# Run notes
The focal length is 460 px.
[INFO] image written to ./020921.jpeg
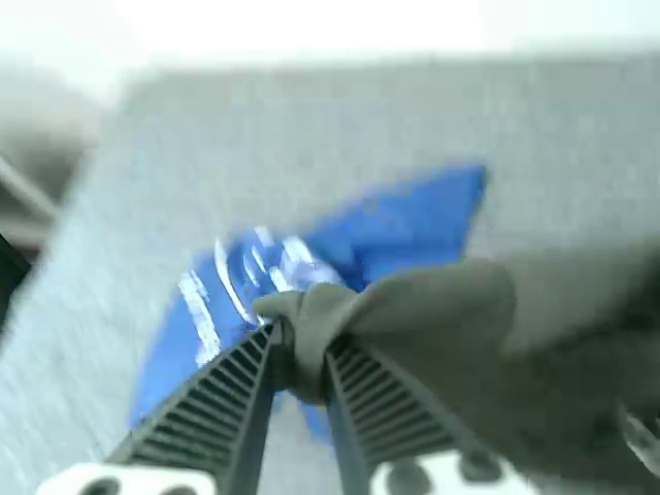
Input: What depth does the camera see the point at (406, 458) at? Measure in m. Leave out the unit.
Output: 0.079
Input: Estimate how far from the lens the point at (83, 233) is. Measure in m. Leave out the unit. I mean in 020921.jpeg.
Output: 0.470
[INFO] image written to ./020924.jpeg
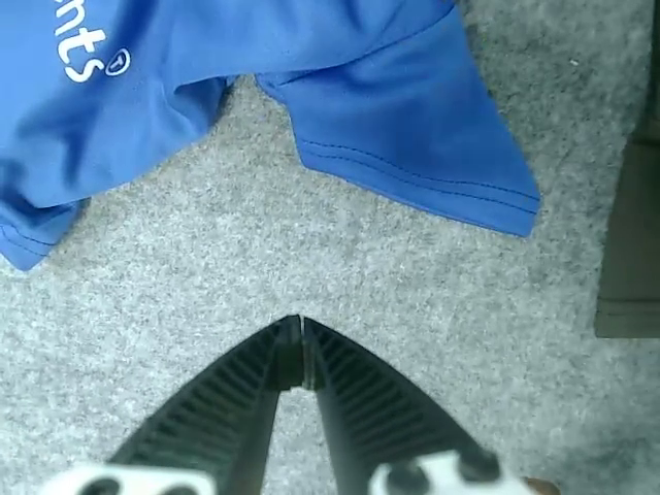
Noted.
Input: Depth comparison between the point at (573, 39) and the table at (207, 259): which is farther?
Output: table at (207, 259)
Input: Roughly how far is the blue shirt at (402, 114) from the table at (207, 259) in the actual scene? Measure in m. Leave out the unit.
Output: 0.111
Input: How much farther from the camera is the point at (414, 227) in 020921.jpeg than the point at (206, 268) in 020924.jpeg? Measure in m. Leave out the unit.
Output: 0.140
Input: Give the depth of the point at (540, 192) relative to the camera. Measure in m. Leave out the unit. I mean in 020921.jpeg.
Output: 0.365
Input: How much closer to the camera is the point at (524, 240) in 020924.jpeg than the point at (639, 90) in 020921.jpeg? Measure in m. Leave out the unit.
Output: 0.171
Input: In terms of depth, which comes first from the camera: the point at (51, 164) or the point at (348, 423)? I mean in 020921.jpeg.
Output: point at (348, 423)
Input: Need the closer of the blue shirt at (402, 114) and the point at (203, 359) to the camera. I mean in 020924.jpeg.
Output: blue shirt at (402, 114)
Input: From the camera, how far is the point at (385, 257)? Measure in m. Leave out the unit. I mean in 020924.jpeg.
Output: 0.213
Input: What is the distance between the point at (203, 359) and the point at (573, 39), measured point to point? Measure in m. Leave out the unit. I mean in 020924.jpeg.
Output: 0.216
